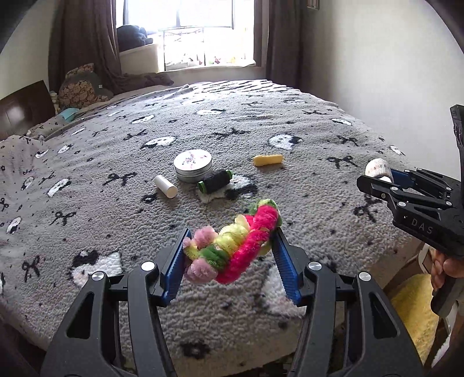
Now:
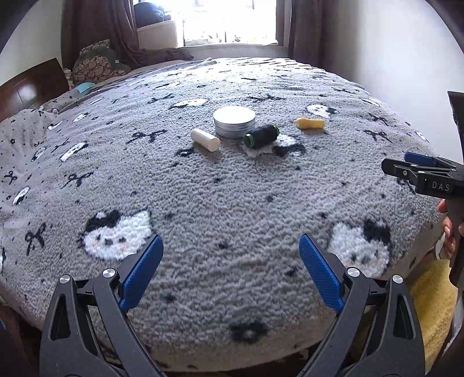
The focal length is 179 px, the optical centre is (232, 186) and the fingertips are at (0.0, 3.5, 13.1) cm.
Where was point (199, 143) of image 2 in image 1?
[161, 190]
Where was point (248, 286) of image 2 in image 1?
[191, 315]
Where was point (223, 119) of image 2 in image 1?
[181, 166]
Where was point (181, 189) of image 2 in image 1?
[144, 235]
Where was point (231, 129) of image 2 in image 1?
[188, 175]
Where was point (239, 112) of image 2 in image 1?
[196, 157]
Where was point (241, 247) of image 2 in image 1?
[187, 285]
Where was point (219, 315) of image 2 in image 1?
[171, 335]
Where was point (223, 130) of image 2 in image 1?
[182, 176]
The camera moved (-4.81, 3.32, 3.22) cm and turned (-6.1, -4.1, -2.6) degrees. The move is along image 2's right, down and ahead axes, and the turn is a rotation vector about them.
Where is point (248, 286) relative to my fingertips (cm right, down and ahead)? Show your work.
Same point in image 1: (191, 315)
Lens distortion: too large to triangulate
Depth by eye ≈ 12.5 cm
Right of the camera ≈ 1.3 cm
Down from the camera ≈ 7.9 cm
From the fingertips = (right, down, depth) − fingertips = (1.3, 7.9, 12.5) − (0.0, 3.5, 13.1) = (1.3, 4.4, -0.6) cm
Is that point where the fingertips would close? no
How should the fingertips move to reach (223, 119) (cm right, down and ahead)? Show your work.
Same point in image 1: (181, 166)
Lens distortion: small
Corrected for the turn = (181, 166) rotated by (6.1, 4.1, 2.6) degrees = (195, 145)
Shift in x = 195 − 223 = -28 px
Pixels from centre = 195 − 232 = -37 px
Depth = (focal length × move right − pixels from centre × move ahead) / shift = (179 × (-4.81) − (-37) × 3.22) / (-28) = (-860.99 − (-119.14)) / (-28) = -741.85 / (-28) = 26.5 cm
Right of the camera ≈ -1.4 cm
Down from the camera ≈ -10.5 cm
From the fingertips = (right, down, depth) − fingertips = (-1.4, -10.5, 26.5) − (0.0, 3.5, 13.1) = (-1.4, -14.0, 13.4) cm
Is that point where the fingertips would close? no
